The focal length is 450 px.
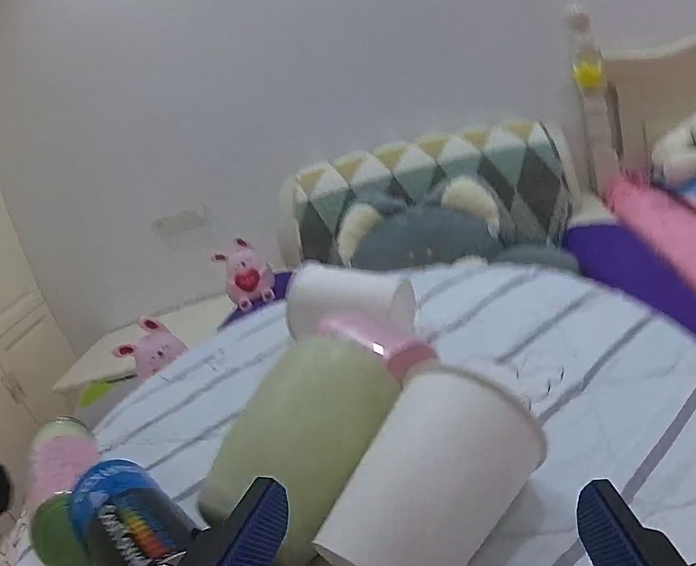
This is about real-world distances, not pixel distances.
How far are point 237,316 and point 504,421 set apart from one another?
0.851 meters

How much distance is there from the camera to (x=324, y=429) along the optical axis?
0.194 meters

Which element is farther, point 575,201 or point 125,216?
point 125,216

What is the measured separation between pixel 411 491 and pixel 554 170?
3.117 feet

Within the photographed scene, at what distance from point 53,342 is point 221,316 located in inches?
41.32

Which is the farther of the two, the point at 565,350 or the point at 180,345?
the point at 180,345

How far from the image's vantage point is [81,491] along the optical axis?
0.196m

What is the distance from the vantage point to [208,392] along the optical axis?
0.378 m

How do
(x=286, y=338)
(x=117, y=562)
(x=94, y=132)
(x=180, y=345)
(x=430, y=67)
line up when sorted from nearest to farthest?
1. (x=117, y=562)
2. (x=286, y=338)
3. (x=180, y=345)
4. (x=430, y=67)
5. (x=94, y=132)

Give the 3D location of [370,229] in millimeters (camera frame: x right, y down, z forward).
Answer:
(45, -116, 966)

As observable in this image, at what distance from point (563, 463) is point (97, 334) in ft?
6.524

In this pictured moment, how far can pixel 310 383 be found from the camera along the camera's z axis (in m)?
0.208

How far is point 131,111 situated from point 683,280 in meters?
1.552

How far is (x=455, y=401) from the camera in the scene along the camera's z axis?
162 millimetres

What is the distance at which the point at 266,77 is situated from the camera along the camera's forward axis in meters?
1.160

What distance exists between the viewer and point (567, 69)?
3.151 ft

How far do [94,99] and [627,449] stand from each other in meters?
1.695

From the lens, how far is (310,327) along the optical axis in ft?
1.132

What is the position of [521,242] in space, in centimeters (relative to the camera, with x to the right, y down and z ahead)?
(36.1, -9.4, 89.4)

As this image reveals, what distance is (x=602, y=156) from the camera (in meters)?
0.991

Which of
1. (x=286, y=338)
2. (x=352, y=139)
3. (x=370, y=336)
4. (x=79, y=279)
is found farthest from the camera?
(x=79, y=279)

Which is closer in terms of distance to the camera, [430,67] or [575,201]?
[575,201]

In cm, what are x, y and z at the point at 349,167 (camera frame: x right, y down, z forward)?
(-0.5, -29.8, 112.5)
